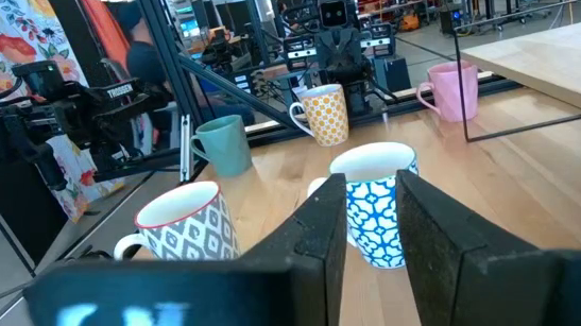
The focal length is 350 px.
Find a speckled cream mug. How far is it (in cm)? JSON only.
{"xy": [322, 99], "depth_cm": 64.6}
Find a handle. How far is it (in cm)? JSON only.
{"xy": [296, 103], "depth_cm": 68.8}
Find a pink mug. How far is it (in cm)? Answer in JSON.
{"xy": [443, 72], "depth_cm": 66.7}
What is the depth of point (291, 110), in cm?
69.1
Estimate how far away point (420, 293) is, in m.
0.08
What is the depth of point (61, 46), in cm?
265.7
